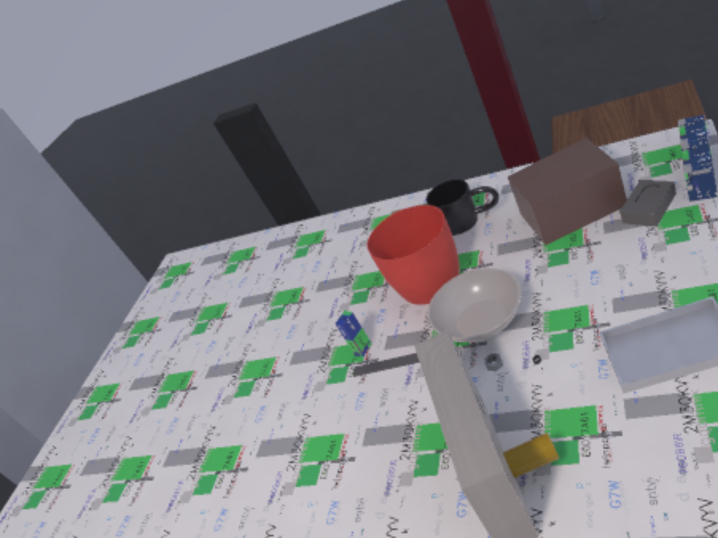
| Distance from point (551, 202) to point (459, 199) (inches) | 6 |
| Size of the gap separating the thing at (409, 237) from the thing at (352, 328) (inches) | 3 |
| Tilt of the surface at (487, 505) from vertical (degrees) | 0 |
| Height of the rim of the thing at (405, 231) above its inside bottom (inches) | 4 |
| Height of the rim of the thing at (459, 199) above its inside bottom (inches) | 2 |
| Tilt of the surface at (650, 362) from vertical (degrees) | 90 |
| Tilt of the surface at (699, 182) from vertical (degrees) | 0 |
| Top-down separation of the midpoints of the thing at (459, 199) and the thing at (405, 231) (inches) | 5 |
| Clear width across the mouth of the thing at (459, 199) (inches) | 3 |
